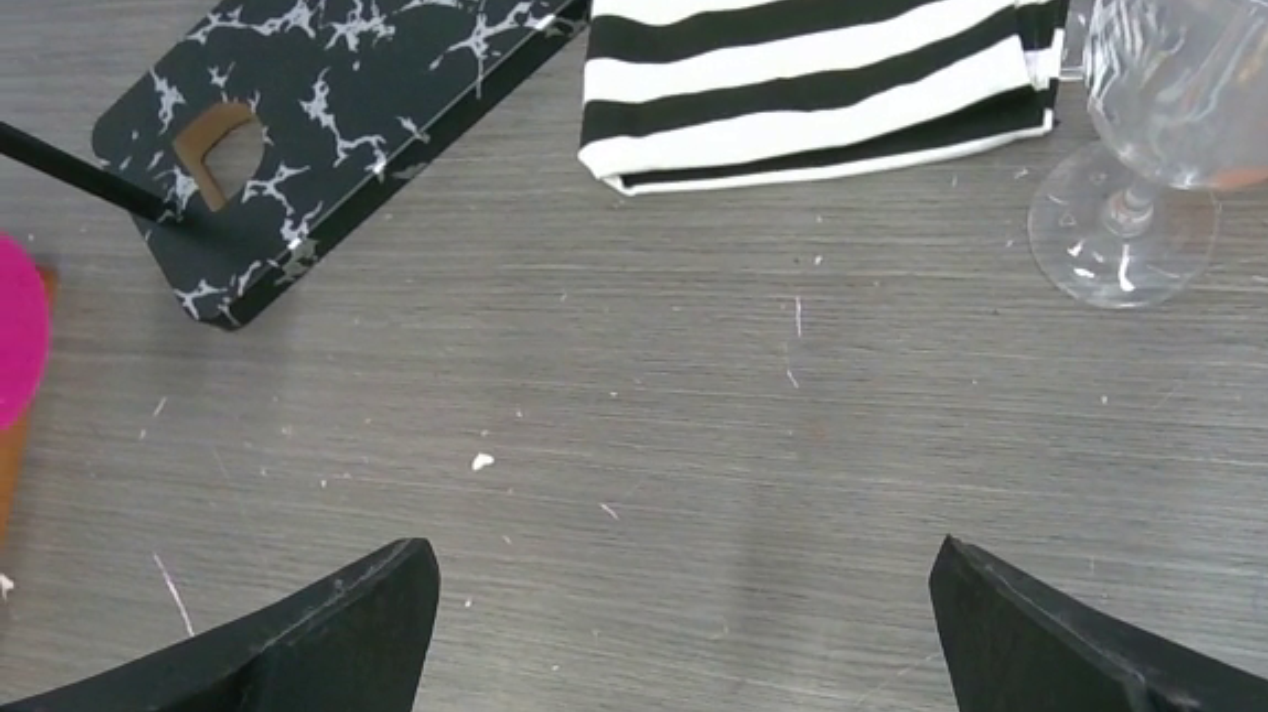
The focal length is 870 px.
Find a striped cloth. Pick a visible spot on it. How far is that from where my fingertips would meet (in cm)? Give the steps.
Where the fingertips would meet: at (681, 561), depth ~ 14.9 cm
Striped cloth: at (766, 49), depth ~ 36.7 cm
Ahead = object depth - fingertip depth = 36.7 - 14.9 = 21.8 cm
Right of the fingertips ~ 3.3 cm
Down from the fingertips ~ -19.1 cm
Straight-line distance = sqrt(ahead**2 + right**2 + down**2) = sqrt(21.8**2 + 3.3**2 + (-19.1)**2) = 29.2 cm
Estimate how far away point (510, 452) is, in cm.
38.4
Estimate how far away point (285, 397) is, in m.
0.417
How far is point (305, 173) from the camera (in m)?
0.406
